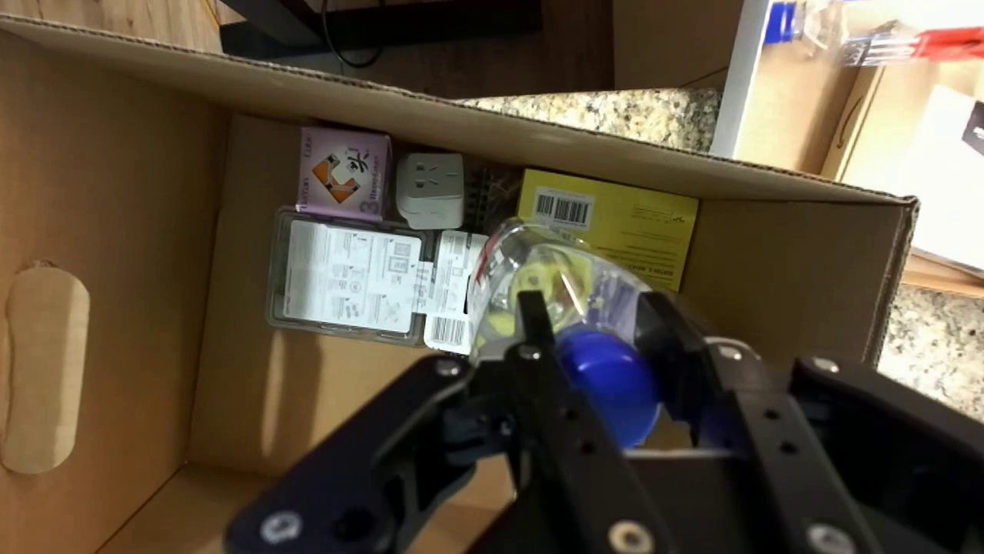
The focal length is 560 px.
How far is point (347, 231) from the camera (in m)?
0.45
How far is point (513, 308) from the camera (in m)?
0.20
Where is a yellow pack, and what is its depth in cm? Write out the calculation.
Position in the image: (649, 222)
Edge pixels: (517, 204), (688, 246)
Size in pixels = sqrt((688 - 517)^2 + (246 - 204)^2) = 176 px
True size: about 13.9 cm
Depth = focal length * true size / size in pixels = 560 * 13.9 / 176 = 44.2 cm
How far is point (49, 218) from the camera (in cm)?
27.3
